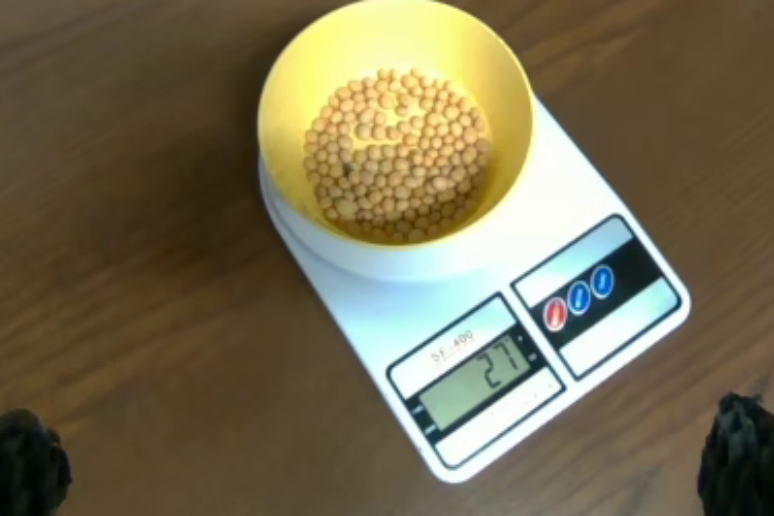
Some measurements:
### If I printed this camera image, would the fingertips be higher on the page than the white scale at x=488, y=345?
no

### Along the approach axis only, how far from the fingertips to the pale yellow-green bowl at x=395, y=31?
25.6 centimetres

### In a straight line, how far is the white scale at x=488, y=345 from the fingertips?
23.1 centimetres

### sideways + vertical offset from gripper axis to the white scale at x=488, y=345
right: 4.9 centimetres, then down: 12.6 centimetres

